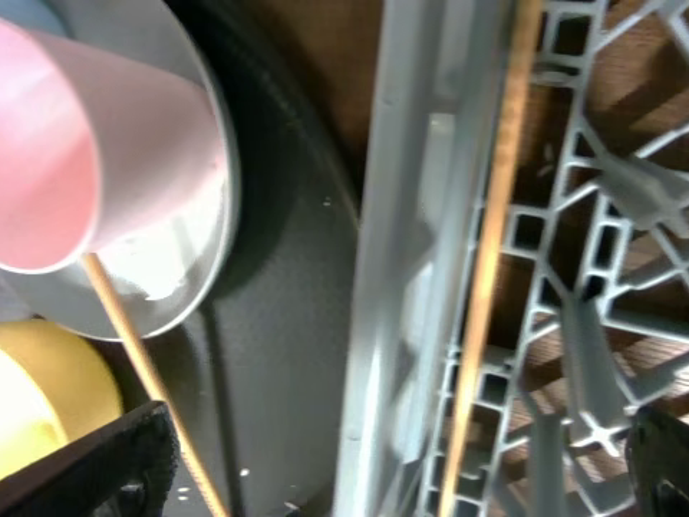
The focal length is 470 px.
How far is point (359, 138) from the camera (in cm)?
19.8
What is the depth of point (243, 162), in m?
0.217
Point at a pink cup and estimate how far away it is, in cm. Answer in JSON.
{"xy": [33, 191], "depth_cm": 17.2}
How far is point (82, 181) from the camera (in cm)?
18.0
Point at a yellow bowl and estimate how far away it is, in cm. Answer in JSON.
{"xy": [20, 351], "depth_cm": 24.1}
